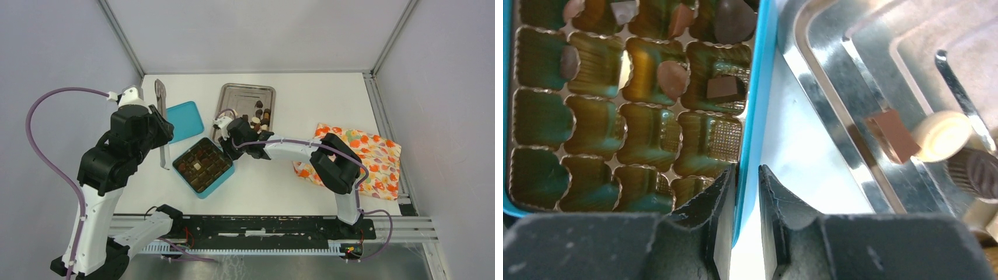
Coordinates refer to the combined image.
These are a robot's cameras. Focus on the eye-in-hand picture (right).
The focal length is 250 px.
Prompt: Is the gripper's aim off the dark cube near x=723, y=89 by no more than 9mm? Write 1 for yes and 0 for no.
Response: 0

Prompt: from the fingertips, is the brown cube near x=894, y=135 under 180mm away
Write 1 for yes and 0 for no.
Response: 1

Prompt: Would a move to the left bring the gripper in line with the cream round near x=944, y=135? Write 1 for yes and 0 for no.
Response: 0

